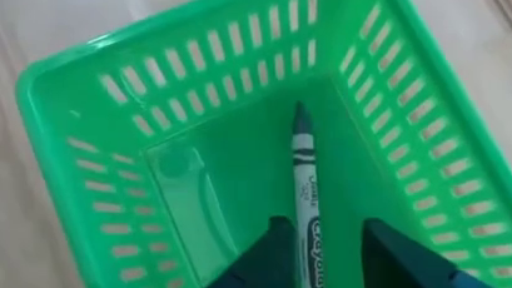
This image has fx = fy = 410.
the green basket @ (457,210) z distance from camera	13.5 centimetres
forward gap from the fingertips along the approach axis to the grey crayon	3.6 centimetres
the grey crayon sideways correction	left by 0.5 centimetres
